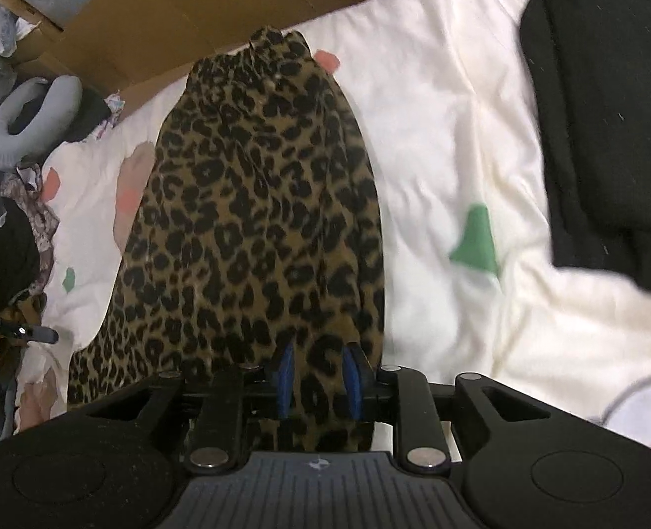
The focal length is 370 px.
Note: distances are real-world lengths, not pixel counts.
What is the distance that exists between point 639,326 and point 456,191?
13.6 cm

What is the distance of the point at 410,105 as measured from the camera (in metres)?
0.261

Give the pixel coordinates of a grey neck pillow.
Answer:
(32, 114)

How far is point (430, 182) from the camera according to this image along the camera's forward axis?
0.752 ft

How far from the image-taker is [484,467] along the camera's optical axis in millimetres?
51

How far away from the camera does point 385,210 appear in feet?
0.790

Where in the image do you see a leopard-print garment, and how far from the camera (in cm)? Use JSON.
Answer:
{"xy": [255, 234], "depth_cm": 26.9}

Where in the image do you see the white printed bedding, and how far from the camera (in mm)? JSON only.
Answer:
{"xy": [444, 135], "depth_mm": 235}

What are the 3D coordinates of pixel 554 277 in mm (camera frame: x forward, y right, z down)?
(169, 122, 6)

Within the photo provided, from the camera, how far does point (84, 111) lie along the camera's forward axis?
626 mm

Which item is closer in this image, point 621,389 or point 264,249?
point 621,389

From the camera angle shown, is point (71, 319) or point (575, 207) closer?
point (575, 207)

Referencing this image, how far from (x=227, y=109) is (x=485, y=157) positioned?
228 mm

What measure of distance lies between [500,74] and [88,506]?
0.304 meters

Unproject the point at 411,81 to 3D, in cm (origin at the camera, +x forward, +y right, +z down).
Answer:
(26.8, 6.9, -15.0)

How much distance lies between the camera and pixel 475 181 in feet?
0.690

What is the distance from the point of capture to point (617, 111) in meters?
0.145

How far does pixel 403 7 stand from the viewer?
282 millimetres

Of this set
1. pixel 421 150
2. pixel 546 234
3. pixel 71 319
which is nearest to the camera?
pixel 546 234

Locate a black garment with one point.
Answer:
(632, 100)

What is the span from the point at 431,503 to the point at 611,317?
0.159 metres
